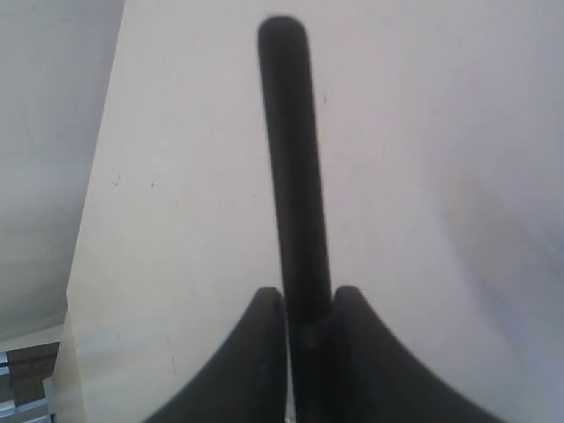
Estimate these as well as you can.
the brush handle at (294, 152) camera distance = 0.09m.
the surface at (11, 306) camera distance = 1.36m.
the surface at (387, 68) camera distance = 0.14m.
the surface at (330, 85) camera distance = 0.17m.
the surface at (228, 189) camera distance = 0.26m.
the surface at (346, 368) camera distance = 0.09m.
